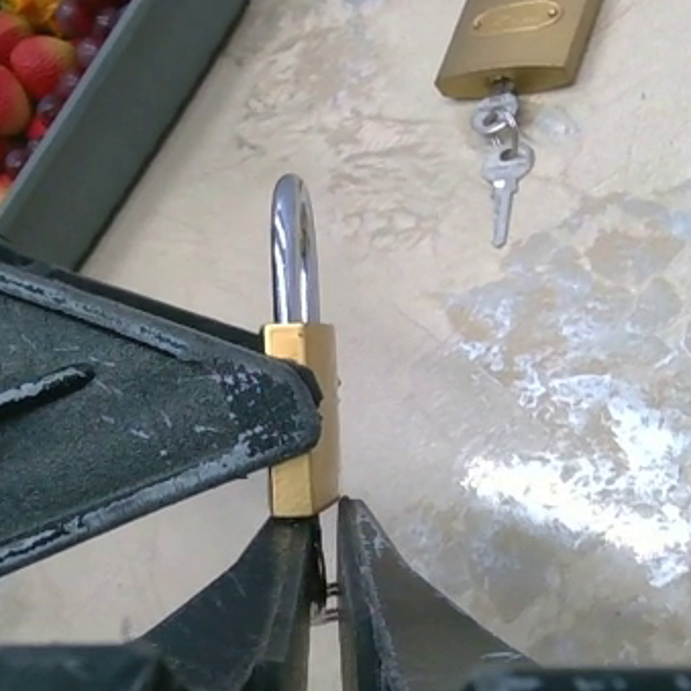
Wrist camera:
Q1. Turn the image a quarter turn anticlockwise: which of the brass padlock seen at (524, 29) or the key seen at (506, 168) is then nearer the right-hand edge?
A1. the key

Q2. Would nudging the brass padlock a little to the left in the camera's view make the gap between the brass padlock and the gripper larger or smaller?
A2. smaller

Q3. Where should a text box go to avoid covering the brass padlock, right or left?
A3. left

